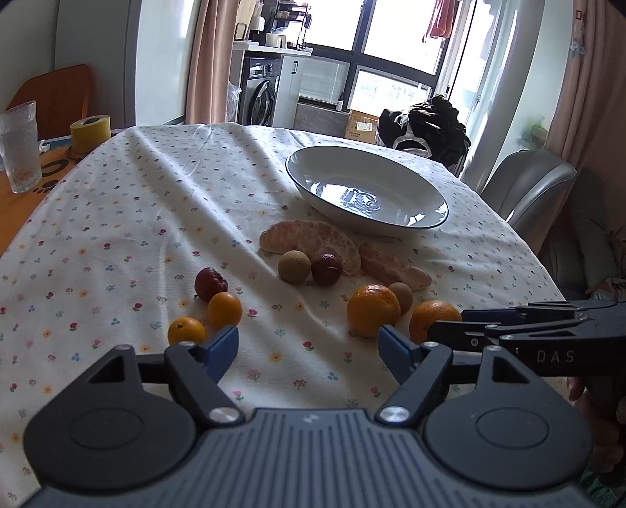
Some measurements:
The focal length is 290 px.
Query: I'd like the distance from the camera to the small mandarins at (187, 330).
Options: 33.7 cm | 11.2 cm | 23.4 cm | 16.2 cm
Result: 16.2 cm
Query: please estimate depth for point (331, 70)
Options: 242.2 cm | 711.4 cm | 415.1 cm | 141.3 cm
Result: 242.2 cm
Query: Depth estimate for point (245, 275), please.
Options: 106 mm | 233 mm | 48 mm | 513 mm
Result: 233 mm
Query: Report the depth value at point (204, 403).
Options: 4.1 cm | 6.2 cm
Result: 6.2 cm
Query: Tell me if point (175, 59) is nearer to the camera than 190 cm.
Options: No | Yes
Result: Yes
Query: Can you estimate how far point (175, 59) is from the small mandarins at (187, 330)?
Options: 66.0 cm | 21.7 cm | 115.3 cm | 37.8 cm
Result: 115.3 cm
